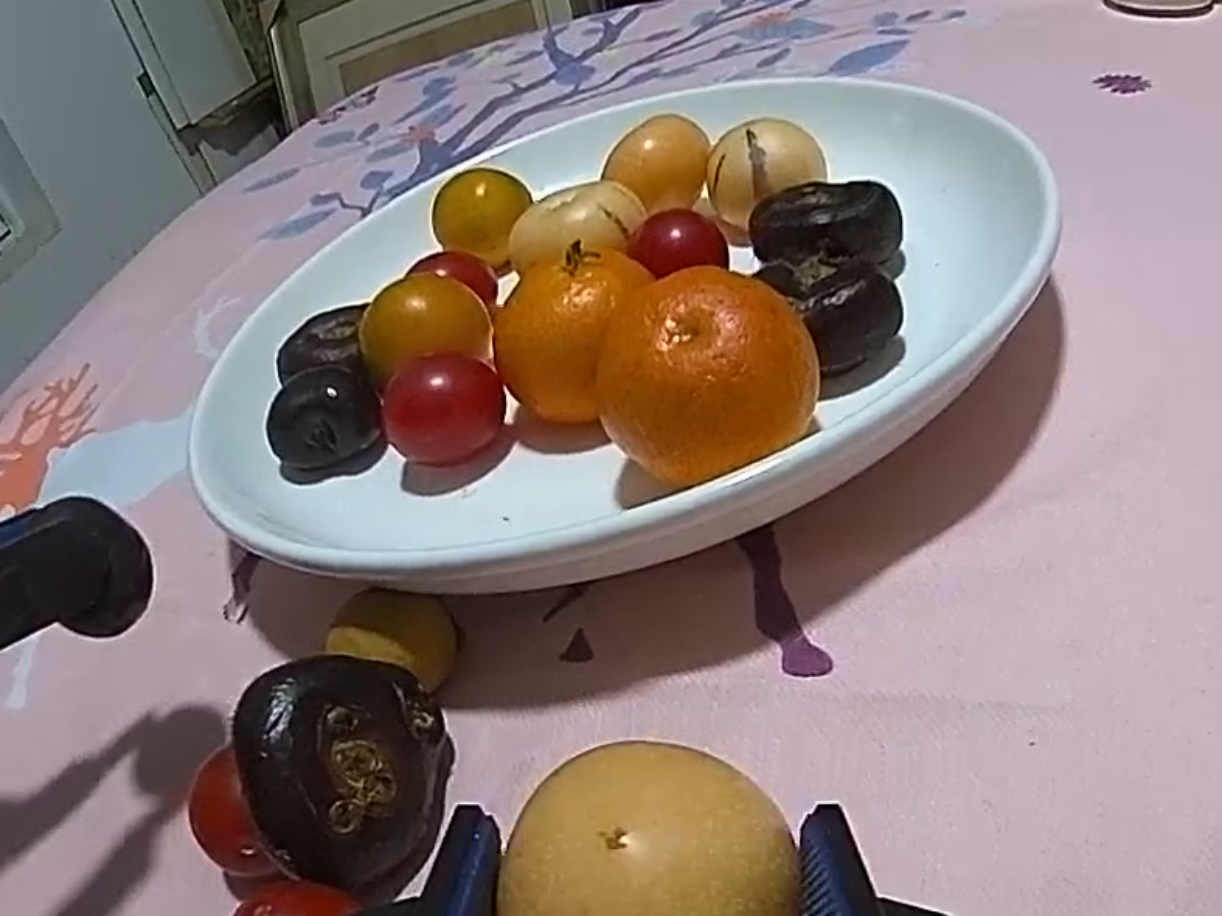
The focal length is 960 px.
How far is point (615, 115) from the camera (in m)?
0.34
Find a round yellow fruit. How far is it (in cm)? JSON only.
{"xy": [649, 874], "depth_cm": 10.5}
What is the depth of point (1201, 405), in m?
0.20
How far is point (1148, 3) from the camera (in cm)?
39.1
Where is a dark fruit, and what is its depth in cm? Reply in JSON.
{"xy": [322, 419], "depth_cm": 24.8}
